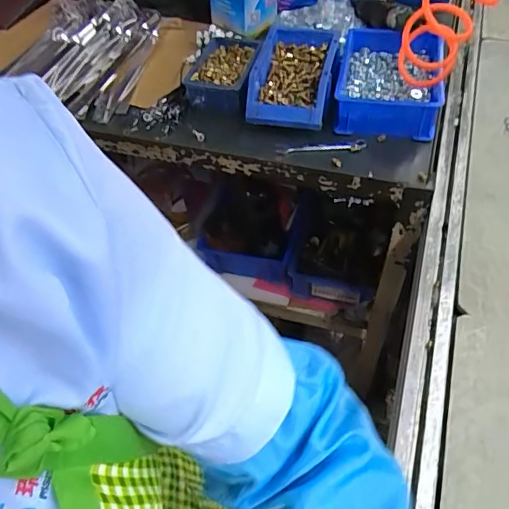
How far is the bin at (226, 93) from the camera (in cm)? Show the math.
Edge pixels: (228, 38), (209, 110)
True size ~ 12.3 cm
Apparent size = sqrt((228 - 209)**2 + (110 - 38)**2) = 74 px
Focal length ~ 480 px
Depth = focal length * true size / apparent size = 480 * 12.3 / 74 = 79.8 cm
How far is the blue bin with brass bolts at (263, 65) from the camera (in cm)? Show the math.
Edge pixels: (297, 28), (284, 127)
True size ~ 15.9 cm
Apparent size = sqrt((297 - 284)**2 + (127 - 28)**2) = 100 px
Depth = focal length * true size / apparent size = 480 * 15.9 / 100 = 76.3 cm
